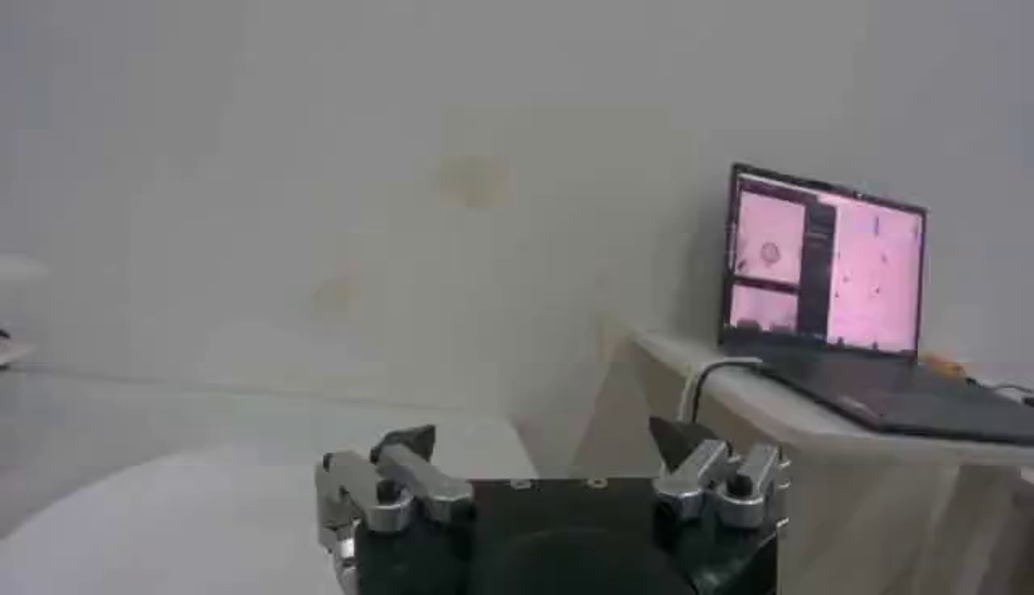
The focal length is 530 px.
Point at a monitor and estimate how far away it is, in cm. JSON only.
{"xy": [824, 243], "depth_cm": 75.8}
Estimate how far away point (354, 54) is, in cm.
63.0
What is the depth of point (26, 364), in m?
0.621
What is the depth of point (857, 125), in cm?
80.4
